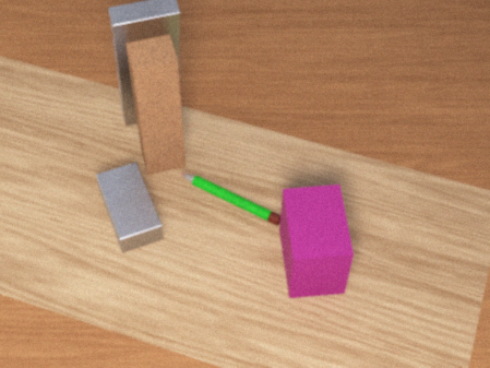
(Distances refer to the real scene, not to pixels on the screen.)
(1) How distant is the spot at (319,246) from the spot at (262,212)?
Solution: 11.2 cm
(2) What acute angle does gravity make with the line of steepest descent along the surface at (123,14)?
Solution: 78°
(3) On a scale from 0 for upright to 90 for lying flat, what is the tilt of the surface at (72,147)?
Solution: 90°
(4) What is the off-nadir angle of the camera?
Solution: 33°
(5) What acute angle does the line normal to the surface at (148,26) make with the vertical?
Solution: 78°
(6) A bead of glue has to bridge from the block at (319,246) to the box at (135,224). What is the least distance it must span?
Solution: 11.6 cm
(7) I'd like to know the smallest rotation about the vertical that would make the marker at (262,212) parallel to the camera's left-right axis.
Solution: 29°
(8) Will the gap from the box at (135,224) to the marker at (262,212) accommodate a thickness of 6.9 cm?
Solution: no
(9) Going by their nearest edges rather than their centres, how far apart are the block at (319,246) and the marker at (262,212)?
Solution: 0.4 cm
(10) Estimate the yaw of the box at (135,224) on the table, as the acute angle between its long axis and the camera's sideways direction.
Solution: 68°
